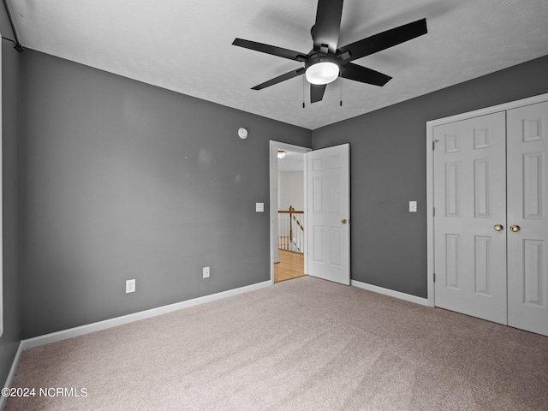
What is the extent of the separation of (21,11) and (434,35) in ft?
9.80

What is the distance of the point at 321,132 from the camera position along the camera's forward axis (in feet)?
14.3

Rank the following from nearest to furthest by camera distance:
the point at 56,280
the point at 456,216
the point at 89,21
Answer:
the point at 89,21 → the point at 56,280 → the point at 456,216

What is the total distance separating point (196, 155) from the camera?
319 centimetres

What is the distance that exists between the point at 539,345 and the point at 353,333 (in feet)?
4.96

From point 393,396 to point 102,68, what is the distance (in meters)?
3.57

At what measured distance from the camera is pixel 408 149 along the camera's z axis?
3279mm

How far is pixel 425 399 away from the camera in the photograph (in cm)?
161

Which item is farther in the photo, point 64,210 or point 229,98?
point 229,98

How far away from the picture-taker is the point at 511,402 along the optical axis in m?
1.58

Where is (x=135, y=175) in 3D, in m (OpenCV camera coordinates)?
(-1.44, -0.31, 2.74)

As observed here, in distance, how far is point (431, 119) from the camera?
121 inches

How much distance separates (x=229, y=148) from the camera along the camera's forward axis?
3.47m

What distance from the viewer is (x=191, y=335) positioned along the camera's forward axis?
2412 mm

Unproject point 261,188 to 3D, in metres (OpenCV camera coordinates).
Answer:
(-0.18, -0.24, 3.82)

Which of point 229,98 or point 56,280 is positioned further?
point 229,98

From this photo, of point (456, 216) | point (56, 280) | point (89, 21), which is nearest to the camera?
point (89, 21)

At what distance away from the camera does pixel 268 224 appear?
3.89m

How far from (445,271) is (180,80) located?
3.58 m

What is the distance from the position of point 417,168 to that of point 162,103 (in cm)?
308

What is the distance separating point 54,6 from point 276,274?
4.05 meters

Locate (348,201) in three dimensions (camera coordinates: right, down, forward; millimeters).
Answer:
(1111, -57, 3900)
